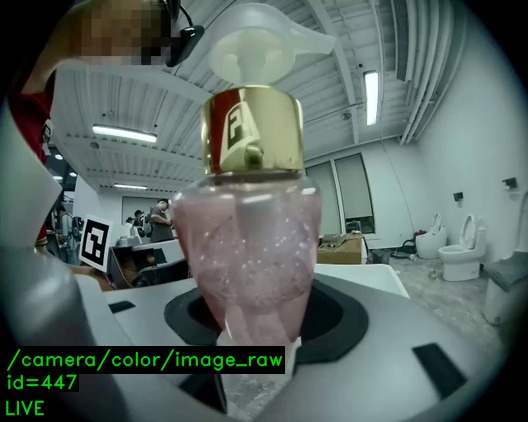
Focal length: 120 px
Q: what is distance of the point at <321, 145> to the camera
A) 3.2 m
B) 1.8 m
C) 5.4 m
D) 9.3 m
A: A)
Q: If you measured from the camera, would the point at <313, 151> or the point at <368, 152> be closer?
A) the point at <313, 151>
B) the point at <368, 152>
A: B)
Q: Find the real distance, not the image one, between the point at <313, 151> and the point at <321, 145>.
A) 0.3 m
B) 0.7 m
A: A)
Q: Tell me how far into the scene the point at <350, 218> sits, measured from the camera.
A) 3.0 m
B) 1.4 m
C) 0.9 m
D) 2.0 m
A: A)
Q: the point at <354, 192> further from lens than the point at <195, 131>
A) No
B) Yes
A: B)
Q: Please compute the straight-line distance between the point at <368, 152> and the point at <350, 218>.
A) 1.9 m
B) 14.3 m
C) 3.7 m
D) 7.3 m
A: A)
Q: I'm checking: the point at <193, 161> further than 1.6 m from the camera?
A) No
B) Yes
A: B)
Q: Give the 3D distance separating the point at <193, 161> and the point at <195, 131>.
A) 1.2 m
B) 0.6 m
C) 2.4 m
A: A)
